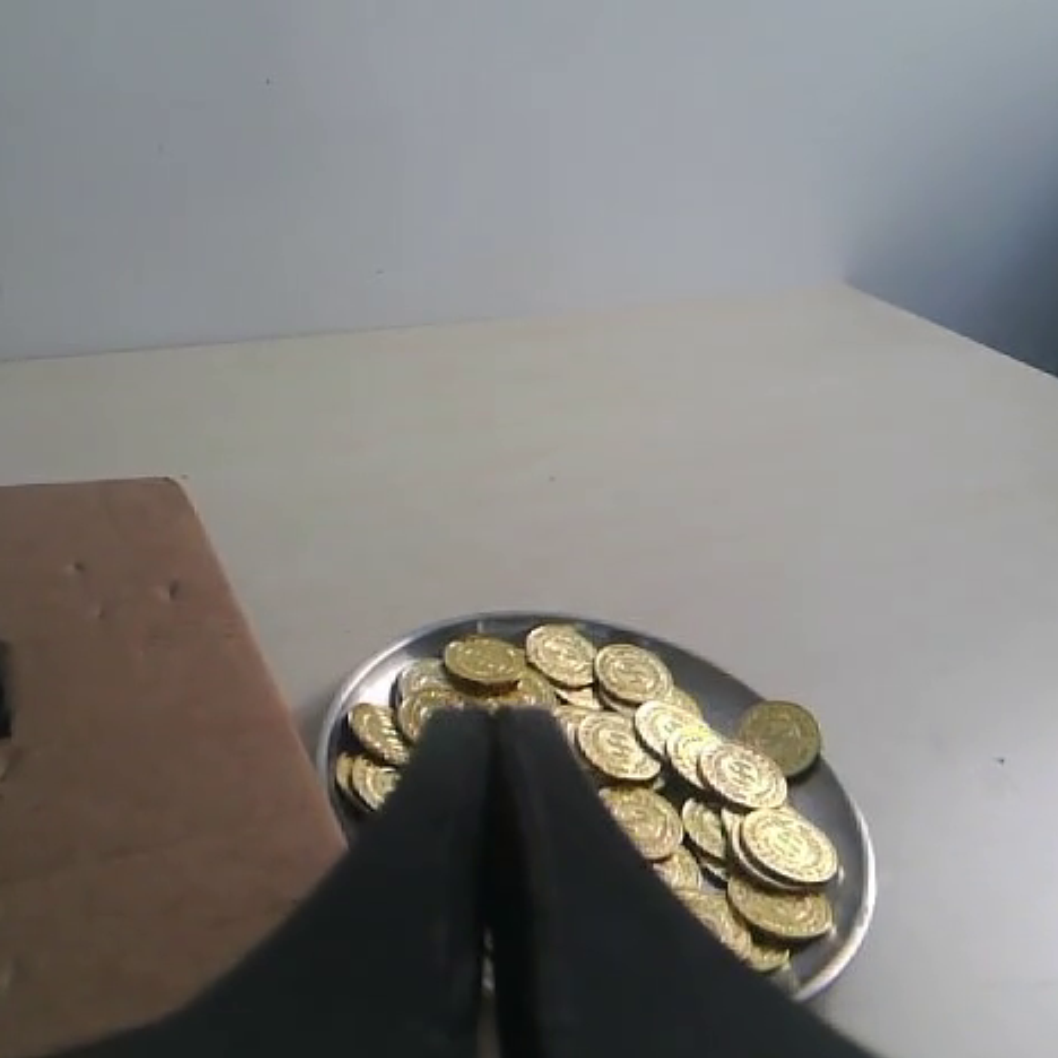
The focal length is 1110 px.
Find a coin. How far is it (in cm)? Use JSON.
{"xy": [778, 729], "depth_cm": 45.6}
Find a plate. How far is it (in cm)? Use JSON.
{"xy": [724, 695], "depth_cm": 47.9}
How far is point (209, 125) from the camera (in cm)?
65.9
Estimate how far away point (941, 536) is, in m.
0.67
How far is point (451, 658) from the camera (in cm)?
46.0
